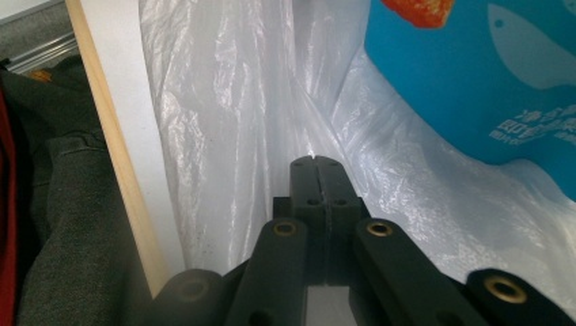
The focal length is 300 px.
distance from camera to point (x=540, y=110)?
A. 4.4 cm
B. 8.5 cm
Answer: B
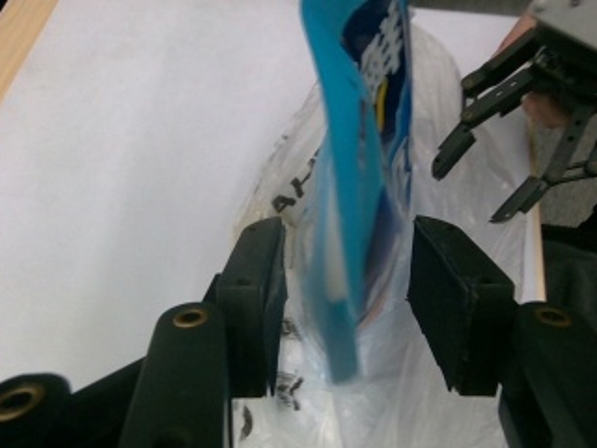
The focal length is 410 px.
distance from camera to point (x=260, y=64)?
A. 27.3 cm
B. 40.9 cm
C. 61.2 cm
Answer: B
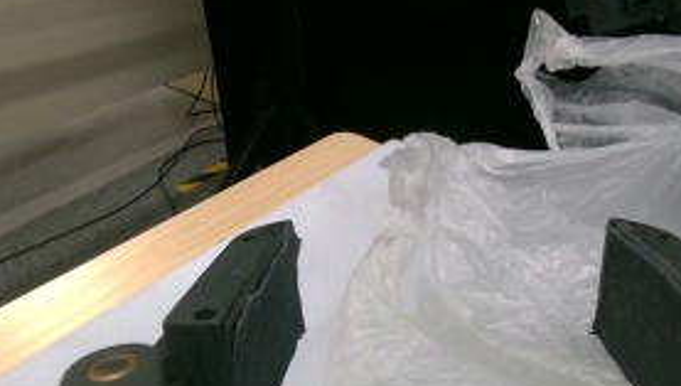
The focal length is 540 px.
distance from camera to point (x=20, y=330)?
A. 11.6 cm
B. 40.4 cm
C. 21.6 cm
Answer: B
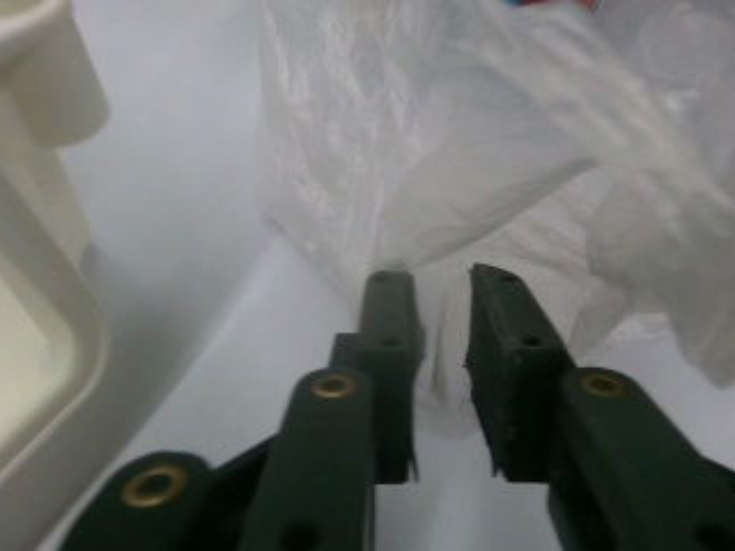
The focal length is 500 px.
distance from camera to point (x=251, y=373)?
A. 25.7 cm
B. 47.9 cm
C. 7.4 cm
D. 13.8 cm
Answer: D
